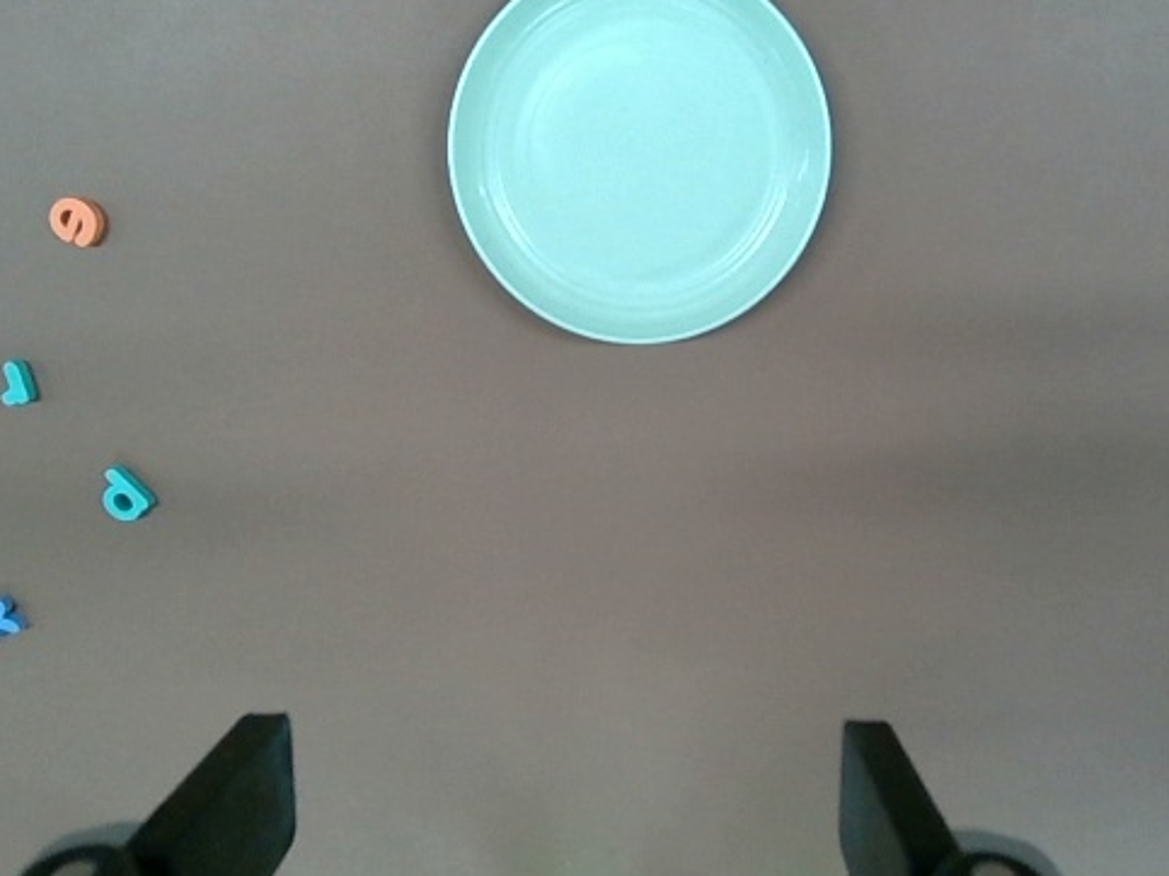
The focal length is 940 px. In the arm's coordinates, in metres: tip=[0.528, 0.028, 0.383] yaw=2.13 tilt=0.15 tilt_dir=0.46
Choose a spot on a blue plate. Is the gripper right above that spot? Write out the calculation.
Blue plate: at (640, 119)
Spot straight below the gripper: (621, 334)
Error right in the picture ≈ 0.011 m
Error up in the picture ≈ 0.114 m
Picture right, in the arm's axes = (cos(yaw), sin(yaw)) = (cos(2.13), sin(2.13)) = (-0.531, 0.848)
Picture up, in the arm's axes = (-sin(yaw), cos(yaw)) = (-0.848, -0.531)
Move = error right × picture right + error up × picture up = 0.011 × (-0.531, 0.848) + 0.114 × (-0.848, -0.531) = (-0.103, -0.051) m
New position = tip + move = (0.528, 0.028) + (-0.103, -0.051) = (0.425, -0.023) m
Distance to move = √((-0.103)² + (-0.051)²) = 0.115 m
Lined up (within 0.02 m)? 0.115 ≥ 0.02, so no
